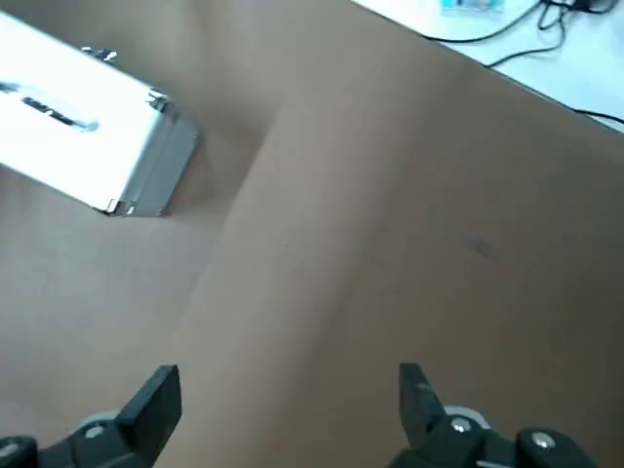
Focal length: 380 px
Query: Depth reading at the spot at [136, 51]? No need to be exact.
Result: 577 mm
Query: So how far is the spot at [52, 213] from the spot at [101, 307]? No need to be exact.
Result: 166 mm
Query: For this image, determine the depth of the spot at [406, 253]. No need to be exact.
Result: 601 mm
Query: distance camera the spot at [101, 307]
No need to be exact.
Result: 590 mm
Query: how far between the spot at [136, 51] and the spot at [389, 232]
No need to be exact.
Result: 484 mm
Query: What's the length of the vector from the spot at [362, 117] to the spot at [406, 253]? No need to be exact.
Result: 225 mm
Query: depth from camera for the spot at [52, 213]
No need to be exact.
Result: 582 mm
